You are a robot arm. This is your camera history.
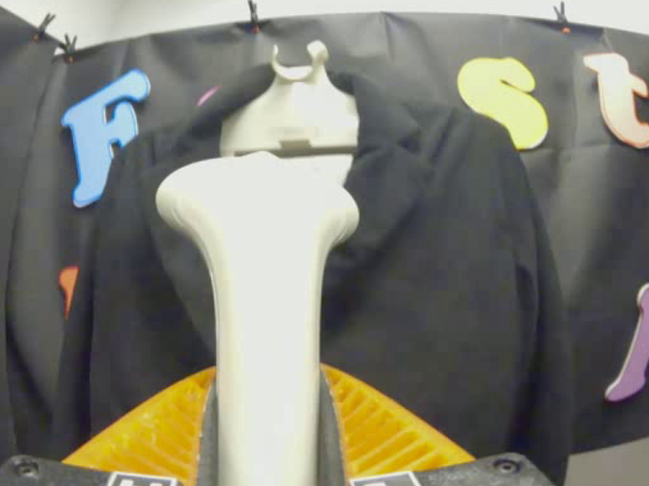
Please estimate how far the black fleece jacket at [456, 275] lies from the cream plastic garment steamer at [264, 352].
The actual distance between the black fleece jacket at [456, 275] and the cream plastic garment steamer at [264, 352] is close to 0.218 metres.
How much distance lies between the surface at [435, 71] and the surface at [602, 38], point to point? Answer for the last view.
Straight-line distance, the surface at [435, 71] to the surface at [602, 38]: 0.532 metres.
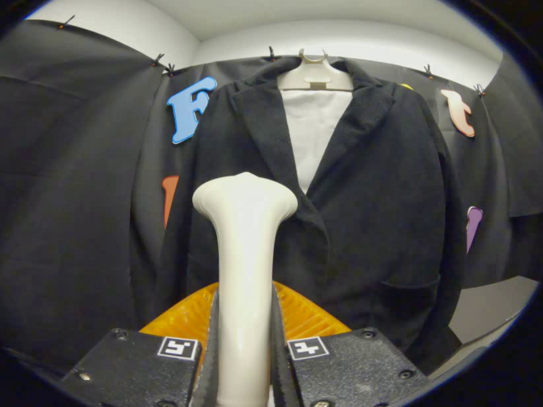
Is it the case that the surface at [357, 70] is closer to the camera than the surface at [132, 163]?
yes
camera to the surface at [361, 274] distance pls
The range from the camera to the surface at [361, 274] is 0.223 metres.
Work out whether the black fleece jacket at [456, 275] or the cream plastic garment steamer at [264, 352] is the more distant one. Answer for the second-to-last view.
In terms of distance to the camera, between the black fleece jacket at [456, 275] and the cream plastic garment steamer at [264, 352] the larger belongs to the black fleece jacket.
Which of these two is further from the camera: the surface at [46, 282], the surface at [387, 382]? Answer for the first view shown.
Of the surface at [46, 282] and the surface at [387, 382], the one farther from the camera is the surface at [46, 282].
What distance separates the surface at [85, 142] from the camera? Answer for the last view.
The distance between the lens and the surface at [85, 142] is 0.524 metres.
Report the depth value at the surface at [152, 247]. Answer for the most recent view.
From the look of it, the surface at [152, 247] is 0.779 metres from the camera.
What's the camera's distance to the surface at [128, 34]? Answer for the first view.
The camera sees the surface at [128, 34] at a depth of 1.551 metres.
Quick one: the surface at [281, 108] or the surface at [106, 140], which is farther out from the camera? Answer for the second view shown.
Between the surface at [106, 140] and the surface at [281, 108], the object deeper in the scene is the surface at [106, 140].
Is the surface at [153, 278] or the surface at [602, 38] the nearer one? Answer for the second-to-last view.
Of the surface at [153, 278] and the surface at [602, 38], the one in front from the camera's view is the surface at [153, 278].
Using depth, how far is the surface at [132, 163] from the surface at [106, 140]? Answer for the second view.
The estimated distance from the surface at [106, 140] to the surface at [132, 163] is 0.176 metres.
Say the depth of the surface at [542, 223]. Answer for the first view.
The surface at [542, 223] appears at a camera distance of 0.329 metres.
